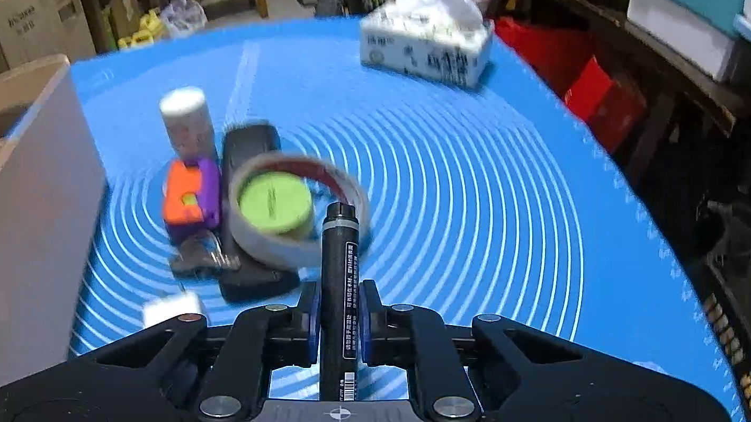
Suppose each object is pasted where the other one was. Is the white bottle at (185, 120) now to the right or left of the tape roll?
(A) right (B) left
(A) right

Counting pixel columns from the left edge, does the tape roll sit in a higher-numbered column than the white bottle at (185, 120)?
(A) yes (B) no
(A) yes

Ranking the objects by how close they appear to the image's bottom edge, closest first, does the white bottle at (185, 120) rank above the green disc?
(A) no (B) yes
(A) no

